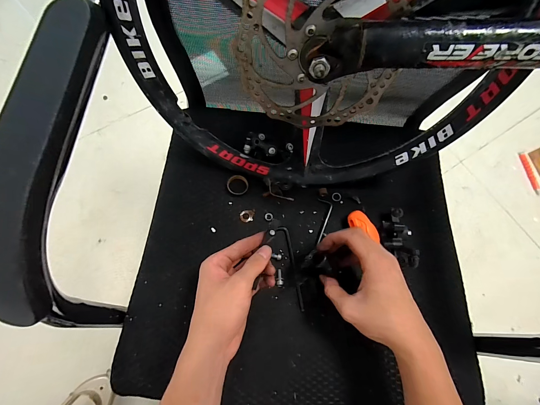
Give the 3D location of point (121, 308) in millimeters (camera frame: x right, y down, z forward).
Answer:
(-194, 138, 335)

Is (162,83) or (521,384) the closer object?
(162,83)

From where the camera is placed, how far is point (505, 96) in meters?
0.272

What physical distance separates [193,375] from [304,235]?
0.742 feet

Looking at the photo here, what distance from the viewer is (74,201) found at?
78.1 cm

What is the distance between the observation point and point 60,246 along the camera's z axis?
717mm

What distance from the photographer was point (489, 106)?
0.924ft

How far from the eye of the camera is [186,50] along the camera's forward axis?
36.9cm

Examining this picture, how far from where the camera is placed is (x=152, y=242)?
1.226 feet

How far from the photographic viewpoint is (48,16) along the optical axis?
0.713 feet

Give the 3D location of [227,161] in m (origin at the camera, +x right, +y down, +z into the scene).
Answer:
(-0.064, -0.062, 0.393)

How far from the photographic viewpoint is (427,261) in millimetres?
374

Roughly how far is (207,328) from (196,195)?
0.677 ft

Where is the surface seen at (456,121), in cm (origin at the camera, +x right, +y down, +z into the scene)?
(22.4, -9.8, 30.8)

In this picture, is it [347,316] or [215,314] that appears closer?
[215,314]

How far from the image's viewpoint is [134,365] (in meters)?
0.320

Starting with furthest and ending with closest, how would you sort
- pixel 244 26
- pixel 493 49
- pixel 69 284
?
pixel 69 284 > pixel 244 26 > pixel 493 49

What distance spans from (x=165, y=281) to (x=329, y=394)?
25.3cm

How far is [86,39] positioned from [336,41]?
210mm

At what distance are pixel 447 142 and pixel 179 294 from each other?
0.400 m

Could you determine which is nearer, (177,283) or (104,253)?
(177,283)

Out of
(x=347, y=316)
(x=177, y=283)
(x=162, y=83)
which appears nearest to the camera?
(x=347, y=316)

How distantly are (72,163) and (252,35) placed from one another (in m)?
0.824
